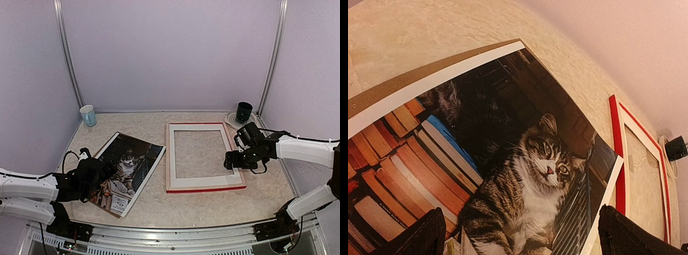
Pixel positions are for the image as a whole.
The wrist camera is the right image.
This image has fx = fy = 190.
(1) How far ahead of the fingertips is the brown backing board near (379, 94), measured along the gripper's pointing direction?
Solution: 8.6 cm
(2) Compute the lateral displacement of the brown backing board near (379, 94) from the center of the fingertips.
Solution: 13.8 cm to the left
